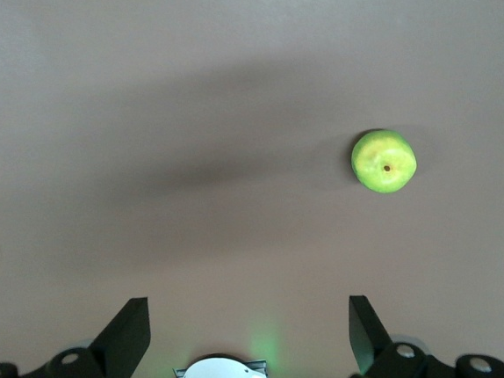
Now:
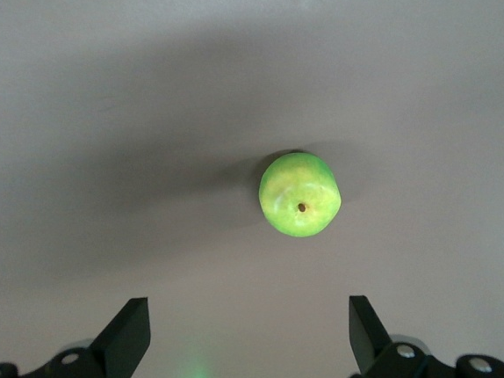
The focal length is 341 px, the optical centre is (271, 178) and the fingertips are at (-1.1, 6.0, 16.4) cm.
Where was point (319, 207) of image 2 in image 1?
[401, 168]
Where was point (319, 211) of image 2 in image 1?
[400, 171]
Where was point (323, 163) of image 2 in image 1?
[403, 138]
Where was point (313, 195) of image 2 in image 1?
[397, 158]
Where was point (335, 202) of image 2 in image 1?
[413, 166]
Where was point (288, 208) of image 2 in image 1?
[377, 168]
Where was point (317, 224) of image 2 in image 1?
[398, 182]
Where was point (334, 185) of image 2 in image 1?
[412, 154]
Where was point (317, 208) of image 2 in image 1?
[399, 169]
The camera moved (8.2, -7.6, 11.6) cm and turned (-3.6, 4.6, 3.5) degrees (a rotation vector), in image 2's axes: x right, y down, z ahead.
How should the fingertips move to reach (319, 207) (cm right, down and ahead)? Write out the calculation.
In image 1: (401, 168)
Lens distortion: small
Without the rotation = (401, 168) rotated by (3.6, -4.6, -3.5) degrees = (370, 140)
Shift in y = 140 − 207 = -67 px
Pixels from centre = 140 − 178 = -38 px
Depth = (focal length × move down − pixels from centre × move ahead) / shift = (341 × (-7.6) − (-38) × 11.6) / (-67) = (-2591.6 − (-440.8)) / (-67) = -2150.8 / (-67) = 32.1 cm
Right of the camera = (x − centre x) × depth / focal length = (319 − 271) × 32.1 / 341 = 4.5 cm
Down from the camera = (y − centre y) × depth / focal length = (207 − 178) × 32.1 / 341 = 2.7 cm
From the fingertips = (right, down, depth) − fingertips = (4.5, 2.7, 32.1) − (-1.1, 6.0, 16.4) = (5.6, -3.3, 15.7) cm
Would the fingertips close on that exact spot? no
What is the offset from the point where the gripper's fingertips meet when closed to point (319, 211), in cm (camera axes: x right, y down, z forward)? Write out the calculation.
In image 1: (400, 171)
Lens distortion: small
Without the rotation = (400, 171) rotated by (3.6, -4.6, -3.5) degrees = (369, 143)
Shift in y = 143 − 211 = -68 px
Pixels from centre = 143 − 178 = -35 px
Depth = (focal length × move down − pixels from centre × move ahead) / shift = (341 × (-7.6) − (-35) × 11.6) / (-68) = (-2591.6 − (-406)) / (-68) = -2185.6 / (-68) = 32.1 cm
Right of the camera = (x − centre x) × depth / focal length = (319 − 271) × 32.1 / 341 = 4.5 cm
Down from the camera = (y − centre y) × depth / focal length = (211 − 178) × 32.1 / 341 = 3.1 cm
From the fingertips = (right, down, depth) − fingertips = (4.5, 3.1, 32.1) − (-1.1, 6.0, 16.4) = (5.6, -2.9, 15.7) cm
Would the fingertips close on that exact spot? no
